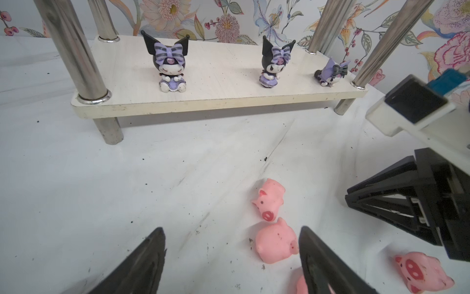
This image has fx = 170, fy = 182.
To focus on the purple-white figurine at (169, 55) instead of the purple figurine at (333, 71), should a photographer set the lens nearer or farther?
nearer
From the camera's view, is it untrue that the purple figurine at (333, 71) is not to the right of the purple-white figurine at (169, 55)?
yes
Starting at the camera, which would the arm touch after the shorter straight move, the purple figurine at (333, 71) or the purple-white figurine at (169, 55)?
the purple-white figurine
Which way should I push the purple figurine at (333, 71) to get it closer to the purple-white figurine at (169, 55): right or left, from the camera's view?
left
